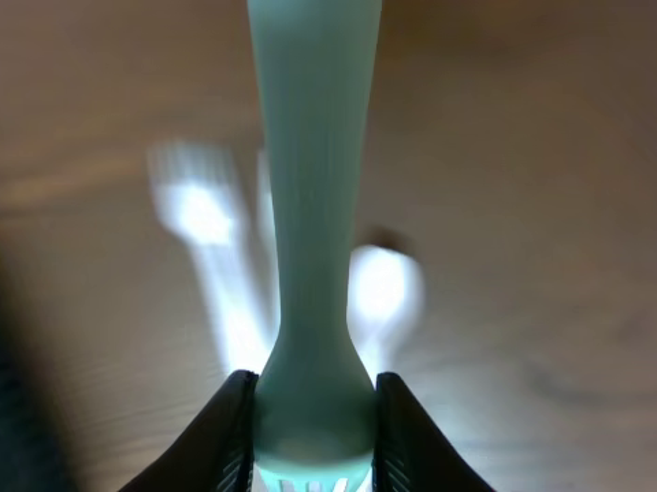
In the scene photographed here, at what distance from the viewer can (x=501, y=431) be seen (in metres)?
0.259

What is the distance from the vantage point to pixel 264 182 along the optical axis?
23.5cm

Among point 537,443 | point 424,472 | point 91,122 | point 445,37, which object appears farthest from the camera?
point 537,443

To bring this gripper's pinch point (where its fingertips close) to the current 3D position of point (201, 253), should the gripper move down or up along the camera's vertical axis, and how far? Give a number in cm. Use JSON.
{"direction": "up", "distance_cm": 3.0}

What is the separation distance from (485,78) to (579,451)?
215 millimetres

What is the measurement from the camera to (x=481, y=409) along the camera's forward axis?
25.7 centimetres

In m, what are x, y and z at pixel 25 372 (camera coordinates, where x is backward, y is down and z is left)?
(-0.274, 0.081, 0.194)

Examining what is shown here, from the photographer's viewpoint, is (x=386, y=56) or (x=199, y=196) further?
(x=199, y=196)

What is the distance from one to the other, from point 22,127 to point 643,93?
1.046 feet

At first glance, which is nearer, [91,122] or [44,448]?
[91,122]

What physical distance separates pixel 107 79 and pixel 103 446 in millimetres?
227

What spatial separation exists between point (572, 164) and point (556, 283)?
0.062 meters

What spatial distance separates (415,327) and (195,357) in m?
0.130

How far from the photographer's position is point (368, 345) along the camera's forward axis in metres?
0.253

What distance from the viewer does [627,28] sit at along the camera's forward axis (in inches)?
8.15

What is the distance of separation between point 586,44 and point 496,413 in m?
0.198

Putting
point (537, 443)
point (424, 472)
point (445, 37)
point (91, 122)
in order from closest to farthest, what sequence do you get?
1. point (424, 472)
2. point (445, 37)
3. point (91, 122)
4. point (537, 443)

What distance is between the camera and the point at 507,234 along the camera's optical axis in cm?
23.3

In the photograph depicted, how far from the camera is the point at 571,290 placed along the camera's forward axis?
0.237 metres

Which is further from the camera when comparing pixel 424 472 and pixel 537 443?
pixel 537 443

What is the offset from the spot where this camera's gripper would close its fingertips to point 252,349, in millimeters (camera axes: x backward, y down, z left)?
(-164, 26, 41)

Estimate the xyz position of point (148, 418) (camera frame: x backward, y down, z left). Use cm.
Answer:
(-27.5, 10.9, 11.4)

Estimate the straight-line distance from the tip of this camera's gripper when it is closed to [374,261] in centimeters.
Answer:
15.0

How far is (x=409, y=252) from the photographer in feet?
0.783

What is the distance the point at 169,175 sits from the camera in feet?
0.780

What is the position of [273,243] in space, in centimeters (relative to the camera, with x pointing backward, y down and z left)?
(-24.3, -0.1, 3.0)

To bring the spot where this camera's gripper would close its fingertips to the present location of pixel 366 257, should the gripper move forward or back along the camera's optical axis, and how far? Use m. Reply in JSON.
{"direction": "forward", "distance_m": 0.145}
